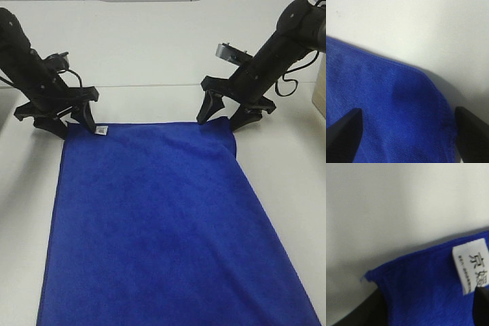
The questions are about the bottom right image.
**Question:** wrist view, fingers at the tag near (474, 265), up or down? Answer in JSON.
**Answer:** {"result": "up"}

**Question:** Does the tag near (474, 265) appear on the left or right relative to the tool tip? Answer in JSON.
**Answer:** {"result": "right"}

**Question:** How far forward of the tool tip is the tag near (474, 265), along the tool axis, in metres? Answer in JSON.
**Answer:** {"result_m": 0.013}

